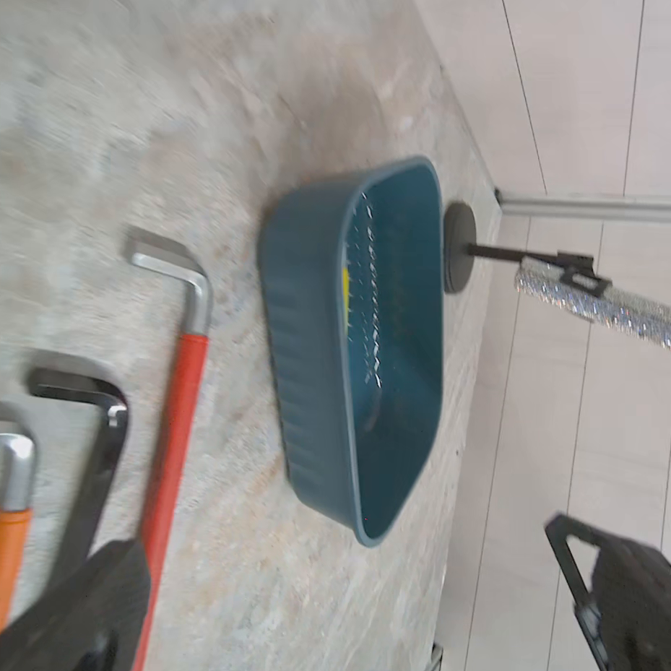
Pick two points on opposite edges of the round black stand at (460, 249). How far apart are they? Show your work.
Actual span ≈ 10.7 cm
Opposite edges: (460, 201), (460, 291)
Span in the image = 291 - 201 = 90 px
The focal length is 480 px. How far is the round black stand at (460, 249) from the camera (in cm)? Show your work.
Depth = focal length × actual span / span in the image = 480 × 10.7 / 90 = 57.1 cm
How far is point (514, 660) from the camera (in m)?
0.747
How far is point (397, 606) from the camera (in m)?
0.584
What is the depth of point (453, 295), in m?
0.644
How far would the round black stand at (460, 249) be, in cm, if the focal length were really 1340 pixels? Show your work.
Depth = focal length × actual span / span in the image = 1340 × 10.7 / 90 = 159.3 cm
